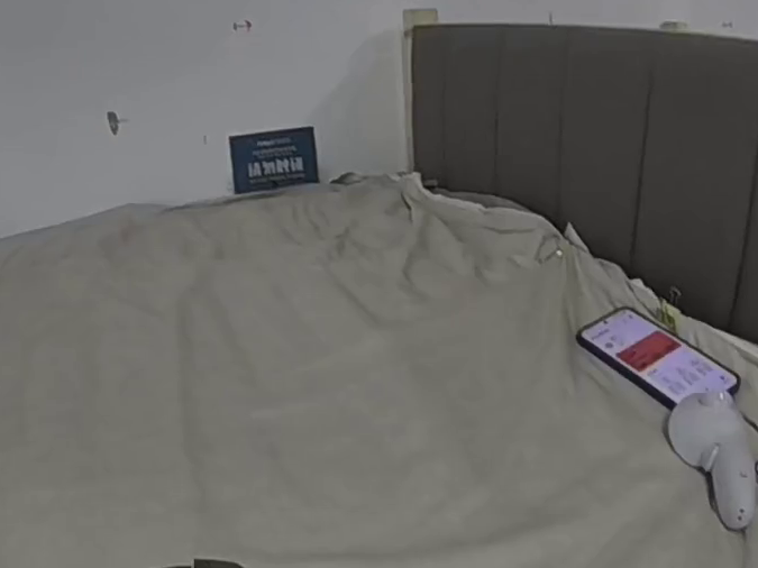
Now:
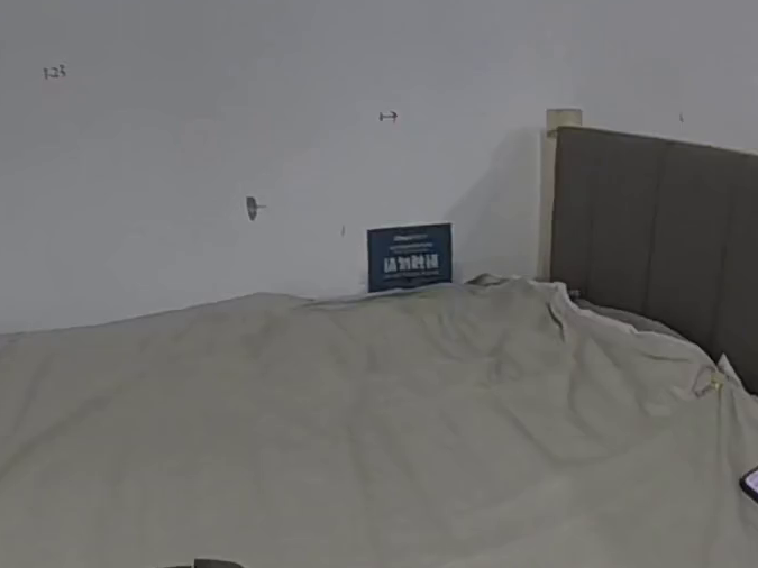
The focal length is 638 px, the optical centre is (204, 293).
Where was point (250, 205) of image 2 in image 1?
[111, 120]
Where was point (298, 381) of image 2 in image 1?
[144, 273]
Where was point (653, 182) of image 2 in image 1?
[493, 65]
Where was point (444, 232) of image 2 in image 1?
[307, 135]
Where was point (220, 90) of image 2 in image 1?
[75, 12]
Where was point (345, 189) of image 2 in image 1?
[202, 96]
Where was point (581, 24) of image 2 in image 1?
out of view
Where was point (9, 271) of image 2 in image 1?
out of view
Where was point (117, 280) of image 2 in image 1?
out of view
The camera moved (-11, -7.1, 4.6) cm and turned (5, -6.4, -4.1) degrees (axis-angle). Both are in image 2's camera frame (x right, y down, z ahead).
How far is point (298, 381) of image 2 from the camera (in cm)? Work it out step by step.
Match in image 1: (144, 273)
Lens distortion: small
Corrected for the turn = (144, 273) rotated by (-5, 6.4, 4.1) degrees = (215, 327)
Shift in x = 215 - 298 = -83 px
Pixels from centre = 215 - 204 = 11 px
Depth = (focal length * move right - pixels from centre * move ahead) / shift = (638 * (-11) - 11 * 4.6) / (-83) = (-7018 - 50.6) / (-83) = -7068.6 / (-83) = 85.2 cm
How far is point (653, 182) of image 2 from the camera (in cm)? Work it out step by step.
Match in image 1: (493, 65)
Lens distortion: too large to triangulate
Depth ≈ 77.8 cm
